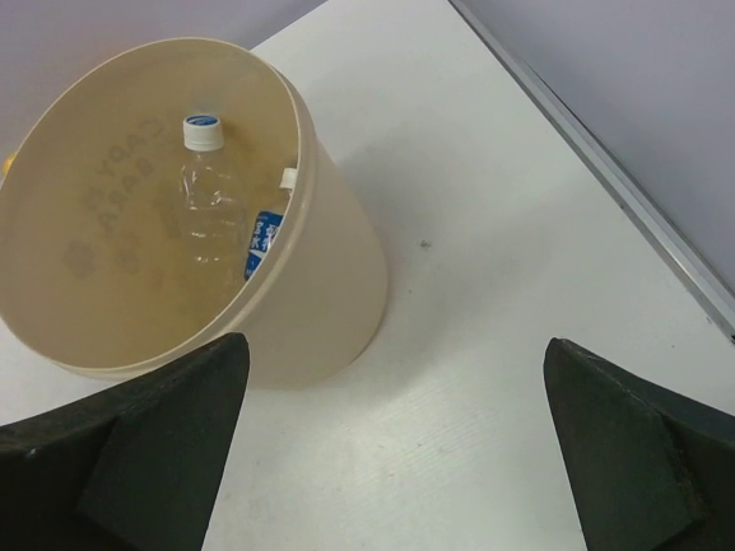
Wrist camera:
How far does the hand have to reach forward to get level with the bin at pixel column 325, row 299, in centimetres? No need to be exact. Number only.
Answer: 14
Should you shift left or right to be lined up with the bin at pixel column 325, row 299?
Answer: left
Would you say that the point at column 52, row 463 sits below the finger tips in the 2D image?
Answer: yes
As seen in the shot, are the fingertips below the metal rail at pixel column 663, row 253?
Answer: yes
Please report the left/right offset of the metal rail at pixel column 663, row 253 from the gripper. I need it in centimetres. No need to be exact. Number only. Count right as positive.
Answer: +24
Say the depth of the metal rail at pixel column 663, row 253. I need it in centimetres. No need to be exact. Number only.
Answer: 46
